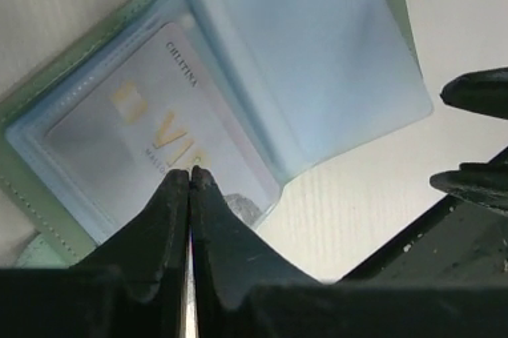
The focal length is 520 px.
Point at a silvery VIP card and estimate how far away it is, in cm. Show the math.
Pixel: (157, 117)
Opposite edges: (104, 214), (228, 107)
Apparent size = sqrt((228 - 104)^2 + (214 - 107)^2) = 164 px
Physical size: about 5.5 cm
Depth = focal length * physical size / apparent size = 520 * 5.5 / 164 = 17.4 cm
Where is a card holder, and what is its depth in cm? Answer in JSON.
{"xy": [261, 61], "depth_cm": 18.5}
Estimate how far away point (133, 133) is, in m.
0.164
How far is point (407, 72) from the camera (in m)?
0.212
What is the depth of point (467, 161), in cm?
31.7
